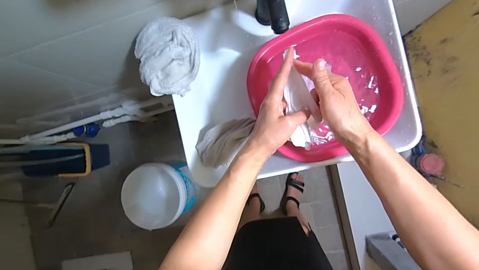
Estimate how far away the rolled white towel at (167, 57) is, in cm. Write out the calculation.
Edges: (167, 17), (167, 95)
Physical span ≈ 16.6 cm
Span in the image = 95 - 17 = 78 px
Focal length ≈ 210 px
Depth = focal length × physical span / span in the image = 210 × 16.6 / 78 = 44.7 cm
